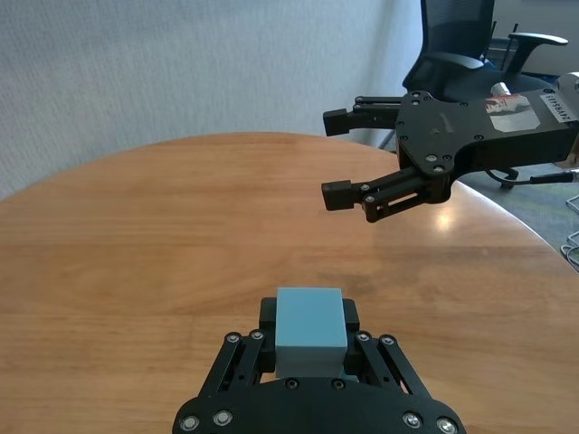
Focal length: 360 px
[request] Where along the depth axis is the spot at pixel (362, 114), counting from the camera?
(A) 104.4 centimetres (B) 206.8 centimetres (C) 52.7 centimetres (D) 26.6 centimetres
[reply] (D) 26.6 centimetres
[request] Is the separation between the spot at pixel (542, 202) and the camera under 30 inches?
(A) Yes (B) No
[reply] (B) No
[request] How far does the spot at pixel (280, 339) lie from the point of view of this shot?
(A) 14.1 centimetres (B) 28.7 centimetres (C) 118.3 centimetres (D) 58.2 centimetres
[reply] (A) 14.1 centimetres
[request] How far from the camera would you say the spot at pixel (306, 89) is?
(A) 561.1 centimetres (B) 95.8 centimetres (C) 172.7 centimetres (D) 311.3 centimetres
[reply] (B) 95.8 centimetres
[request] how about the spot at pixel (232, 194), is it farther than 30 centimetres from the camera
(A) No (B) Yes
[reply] (B) Yes
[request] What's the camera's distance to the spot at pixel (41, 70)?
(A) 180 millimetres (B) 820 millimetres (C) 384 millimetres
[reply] (C) 384 millimetres
